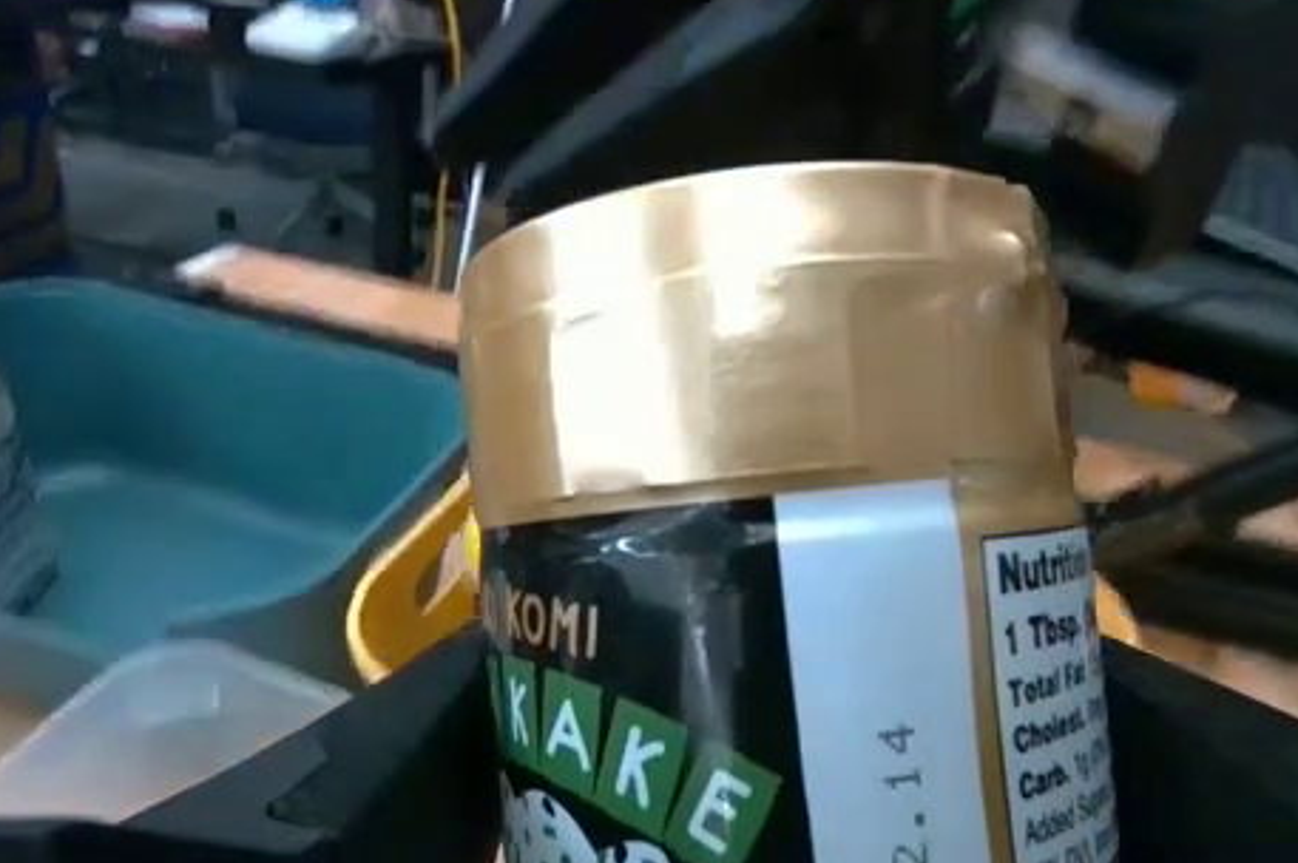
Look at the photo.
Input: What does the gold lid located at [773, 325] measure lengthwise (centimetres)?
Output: 5.3 cm
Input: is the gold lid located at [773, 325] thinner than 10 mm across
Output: no
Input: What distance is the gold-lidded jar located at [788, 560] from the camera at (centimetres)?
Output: 6.8 cm
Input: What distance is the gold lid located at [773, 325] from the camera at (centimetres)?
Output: 6.9 cm
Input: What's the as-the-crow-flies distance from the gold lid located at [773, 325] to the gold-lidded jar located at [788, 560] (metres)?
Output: 0.018 m
